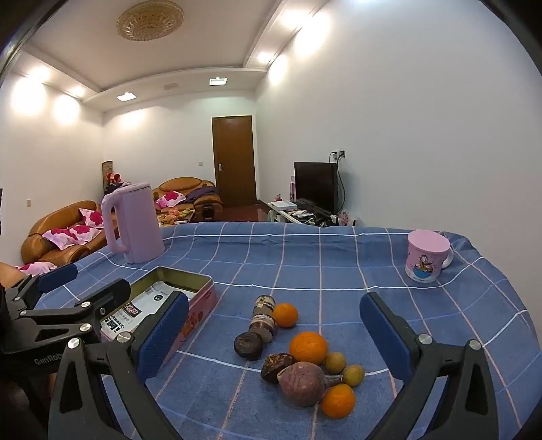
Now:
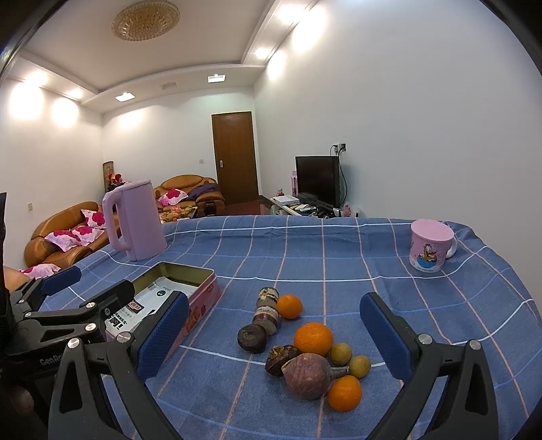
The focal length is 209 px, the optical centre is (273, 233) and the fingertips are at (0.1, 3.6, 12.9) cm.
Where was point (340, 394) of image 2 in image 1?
[334, 402]
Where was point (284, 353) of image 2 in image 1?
[280, 361]
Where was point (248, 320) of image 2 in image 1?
[245, 328]
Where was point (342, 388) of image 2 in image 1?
[336, 395]
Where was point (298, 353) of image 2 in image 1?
[294, 362]
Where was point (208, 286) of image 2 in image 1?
[205, 292]
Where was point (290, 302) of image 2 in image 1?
[286, 311]
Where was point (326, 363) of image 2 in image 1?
[320, 371]
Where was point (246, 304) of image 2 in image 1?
[242, 311]
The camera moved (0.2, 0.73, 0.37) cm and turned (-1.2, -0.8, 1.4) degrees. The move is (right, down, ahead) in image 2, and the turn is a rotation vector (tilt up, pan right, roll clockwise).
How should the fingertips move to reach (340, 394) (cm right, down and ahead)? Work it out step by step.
Same point in image 1: (334, 402)
Lens distortion: too large to triangulate
Depth by eye ≈ 14.1 cm
Right of the camera ≈ 6.2 cm
Down from the camera ≈ 14.8 cm
From the fingertips = (right, down, depth) − fingertips = (6.2, 14.8, 14.1) − (0.1, 3.6, 12.9) = (6.1, 11.2, 1.2) cm
Between the fingers? no
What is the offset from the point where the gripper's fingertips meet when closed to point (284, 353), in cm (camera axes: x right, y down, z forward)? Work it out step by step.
Same point in image 1: (280, 361)
Lens distortion: too large to triangulate
Depth by eye ≈ 19.6 cm
Right of the camera ≈ 1.2 cm
Down from the camera ≈ 12.9 cm
From the fingertips = (right, down, depth) − fingertips = (1.2, 12.9, 19.6) − (0.1, 3.6, 12.9) = (1.1, 9.3, 6.7) cm
Between the fingers? no
